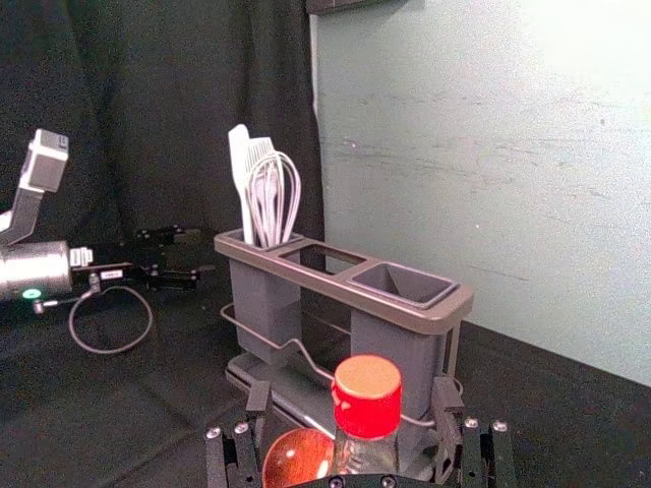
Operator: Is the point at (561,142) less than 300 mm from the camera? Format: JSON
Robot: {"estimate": false}
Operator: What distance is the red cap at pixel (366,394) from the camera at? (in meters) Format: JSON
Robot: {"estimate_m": 0.160}
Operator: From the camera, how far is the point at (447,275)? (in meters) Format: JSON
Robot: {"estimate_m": 0.889}
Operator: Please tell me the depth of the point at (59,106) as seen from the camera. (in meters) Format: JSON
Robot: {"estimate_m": 0.723}
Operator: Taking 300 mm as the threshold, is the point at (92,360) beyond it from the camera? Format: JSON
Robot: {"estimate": true}
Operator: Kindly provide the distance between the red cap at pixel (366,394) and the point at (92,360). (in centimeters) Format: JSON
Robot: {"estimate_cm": 42.5}
